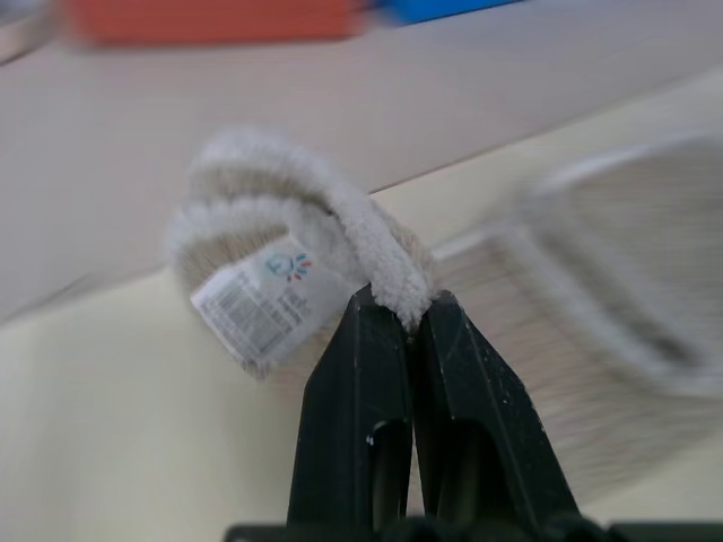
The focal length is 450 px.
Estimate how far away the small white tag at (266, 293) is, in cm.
11.9
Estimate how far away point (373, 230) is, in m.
0.09
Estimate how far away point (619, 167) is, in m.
0.24
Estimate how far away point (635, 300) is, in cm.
19.0
